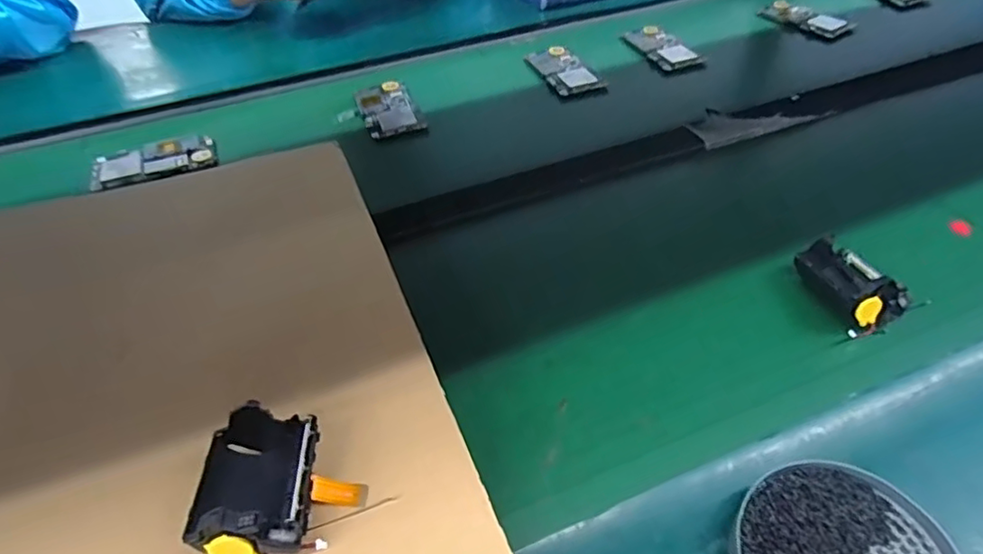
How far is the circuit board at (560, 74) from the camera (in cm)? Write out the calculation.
Opposite edges: (524, 59), (606, 85)
True size ≈ 11.1 cm
Apparent size = √((606 - 524)² + (85 - 59)²) = 86 px
Focal length ≈ 600 px
Depth = focal length · true size / apparent size = 600 · 11.1 / 86 = 77.4 cm
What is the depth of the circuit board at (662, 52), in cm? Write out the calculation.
Opposite edges: (621, 37), (704, 61)
True size ≈ 11.6 cm
Apparent size = √((704 - 621)² + (61 - 37)²) = 86 px
Depth = focal length · true size / apparent size = 600 · 11.6 / 86 = 80.9 cm
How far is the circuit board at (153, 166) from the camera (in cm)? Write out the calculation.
Opposite edges: (90, 174), (216, 147)
True size ≈ 13.9 cm
Apparent size = √((216 - 90)² + (174 - 147)²) = 129 px
Depth = focal length · true size / apparent size = 600 · 13.9 / 129 = 64.7 cm
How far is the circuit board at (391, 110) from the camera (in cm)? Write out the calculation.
Opposite edges: (364, 126), (416, 106)
True size ≈ 6.7 cm
Apparent size = √((416 - 364)² + (126 - 106)²) = 56 px
Depth = focal length · true size / apparent size = 600 · 6.7 / 56 = 71.8 cm
